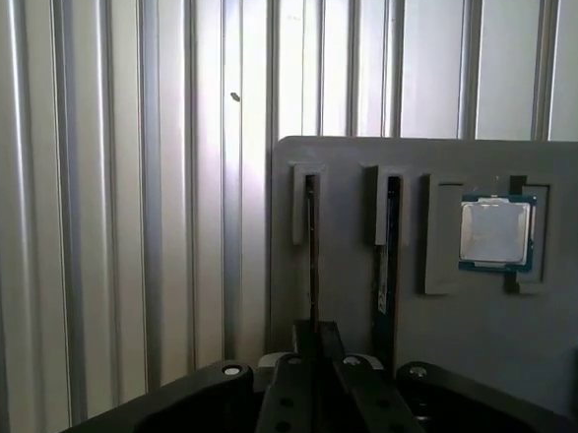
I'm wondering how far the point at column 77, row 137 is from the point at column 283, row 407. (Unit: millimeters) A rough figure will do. roughly 164 millimeters
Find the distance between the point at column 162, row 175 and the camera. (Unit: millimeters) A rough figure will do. roughly 191 millimeters
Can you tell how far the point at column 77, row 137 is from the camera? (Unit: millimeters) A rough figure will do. roughly 188 millimeters
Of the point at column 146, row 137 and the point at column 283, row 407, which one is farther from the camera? the point at column 146, row 137
